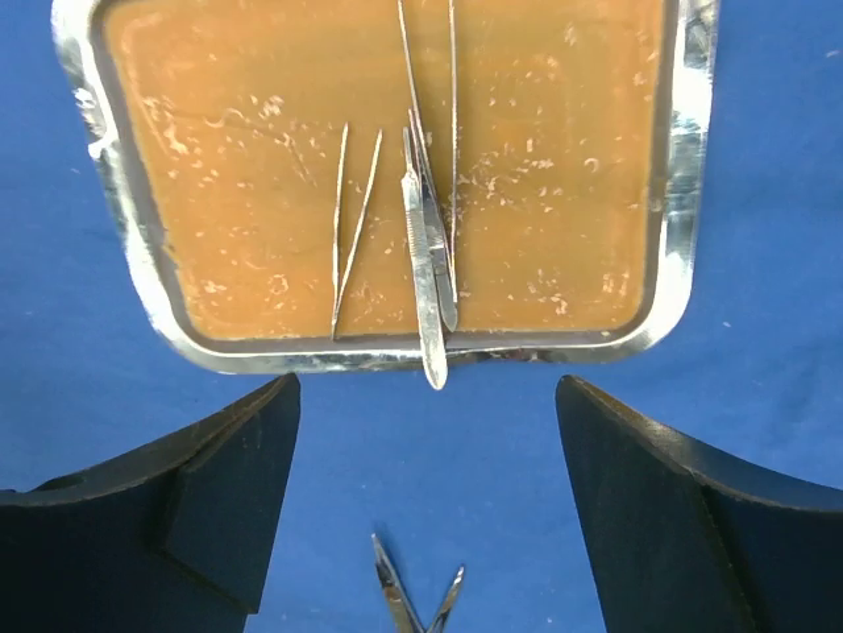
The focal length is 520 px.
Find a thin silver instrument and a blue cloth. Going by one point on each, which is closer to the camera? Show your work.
Thin silver instrument: pixel (435, 359), depth ≈ 24.2 cm
Blue cloth: pixel (461, 468), depth ≈ 29.1 cm
Comparison: 24.2 < 29.1
Closer: thin silver instrument
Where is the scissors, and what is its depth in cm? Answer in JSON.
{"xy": [402, 612], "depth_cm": 33.7}
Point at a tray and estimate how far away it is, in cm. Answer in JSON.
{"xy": [686, 56], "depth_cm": 19.2}
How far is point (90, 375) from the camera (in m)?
0.298
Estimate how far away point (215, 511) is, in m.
0.091
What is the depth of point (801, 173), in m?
0.210
